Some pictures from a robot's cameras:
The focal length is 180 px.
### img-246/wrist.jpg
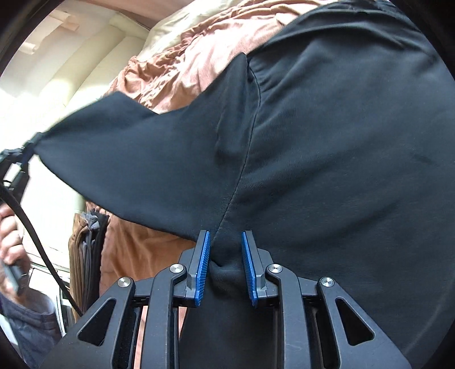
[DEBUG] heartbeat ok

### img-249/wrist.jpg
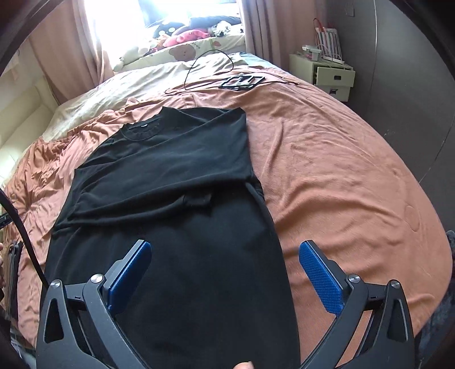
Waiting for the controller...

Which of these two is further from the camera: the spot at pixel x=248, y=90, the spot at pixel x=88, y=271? My answer is the spot at pixel x=248, y=90.
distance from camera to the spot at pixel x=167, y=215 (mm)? I'd estimate 288 millimetres.
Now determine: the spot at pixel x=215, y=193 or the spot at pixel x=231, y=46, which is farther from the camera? The more distant is the spot at pixel x=231, y=46.
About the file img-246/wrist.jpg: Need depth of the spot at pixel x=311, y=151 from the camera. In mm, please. It's 123 millimetres away.
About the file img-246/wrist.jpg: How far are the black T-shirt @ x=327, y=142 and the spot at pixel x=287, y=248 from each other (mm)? Straight line: 84 millimetres.
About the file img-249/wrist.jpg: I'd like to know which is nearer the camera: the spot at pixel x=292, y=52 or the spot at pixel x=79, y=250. It's the spot at pixel x=79, y=250.
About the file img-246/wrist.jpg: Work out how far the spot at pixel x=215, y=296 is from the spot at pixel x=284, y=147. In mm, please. My estimate is 130 millimetres.
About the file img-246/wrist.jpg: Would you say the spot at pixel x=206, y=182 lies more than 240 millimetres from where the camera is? no
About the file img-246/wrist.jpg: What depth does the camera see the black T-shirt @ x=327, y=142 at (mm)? Around 118 millimetres.
